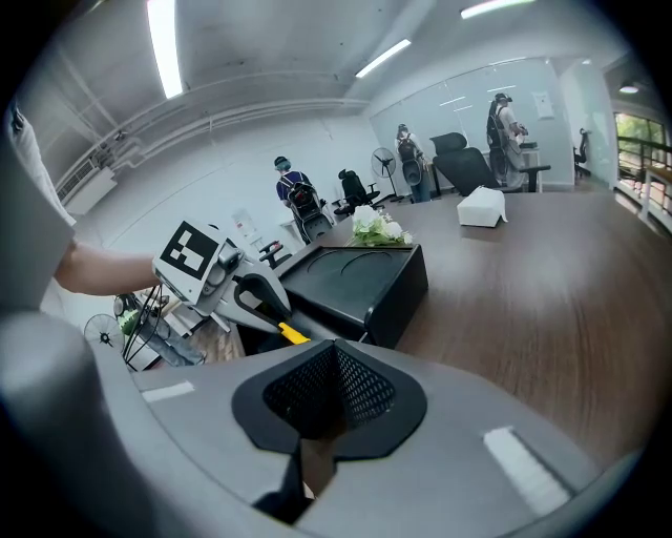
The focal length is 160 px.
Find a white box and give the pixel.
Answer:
(482, 206)

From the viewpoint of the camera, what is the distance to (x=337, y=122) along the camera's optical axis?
312.1 centimetres

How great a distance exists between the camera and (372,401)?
62mm

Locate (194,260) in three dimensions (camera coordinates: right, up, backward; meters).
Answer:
(-0.158, 0.003, -0.141)

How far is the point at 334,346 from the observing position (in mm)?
97

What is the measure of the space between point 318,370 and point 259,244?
2922 mm

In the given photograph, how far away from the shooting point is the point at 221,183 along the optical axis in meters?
2.142

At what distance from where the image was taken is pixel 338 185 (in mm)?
3365

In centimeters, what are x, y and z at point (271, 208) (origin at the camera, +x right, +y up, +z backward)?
(-119.6, 99.6, -268.0)

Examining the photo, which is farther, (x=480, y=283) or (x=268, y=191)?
(x=268, y=191)

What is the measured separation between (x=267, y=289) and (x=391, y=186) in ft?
14.701

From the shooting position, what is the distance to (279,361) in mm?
70

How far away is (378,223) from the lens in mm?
384

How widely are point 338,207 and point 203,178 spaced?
2.691 metres

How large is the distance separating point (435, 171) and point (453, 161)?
253.3 cm

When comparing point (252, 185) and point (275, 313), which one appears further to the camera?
point (252, 185)

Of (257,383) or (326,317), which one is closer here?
(257,383)

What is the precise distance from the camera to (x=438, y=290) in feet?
0.728
